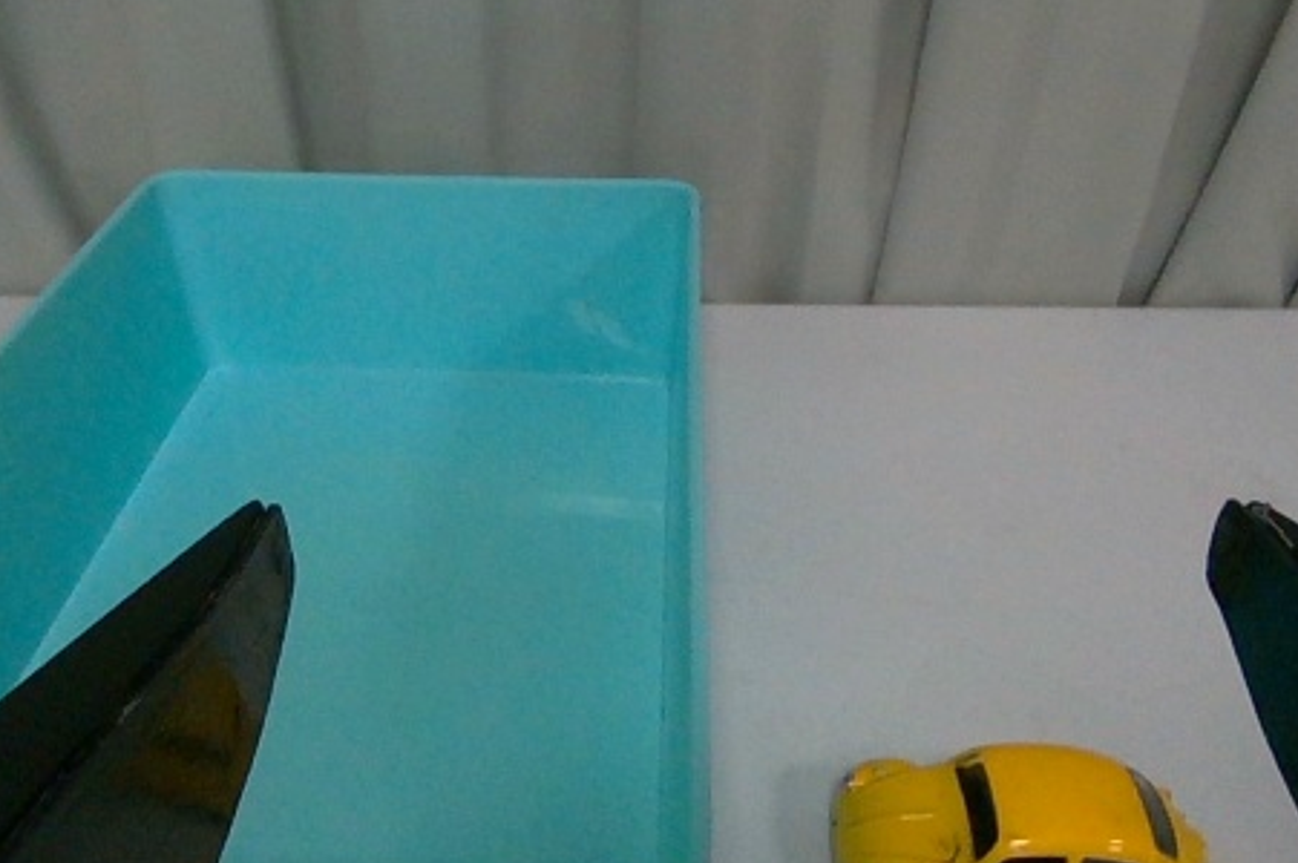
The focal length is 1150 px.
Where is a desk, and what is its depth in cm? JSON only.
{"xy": [1095, 458], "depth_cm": 51.0}
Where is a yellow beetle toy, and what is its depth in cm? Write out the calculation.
Location: (1023, 847)
Edges: (833, 842), (1204, 842)
Size in pixels = 1204 - 833 = 371 px
Actual size ≈ 10.3 cm
Depth = focal length × actual size / size in pixels = 1150 × 10.3 / 371 = 31.9 cm
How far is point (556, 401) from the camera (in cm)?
53.0
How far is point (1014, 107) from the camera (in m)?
0.535
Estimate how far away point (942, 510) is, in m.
0.481
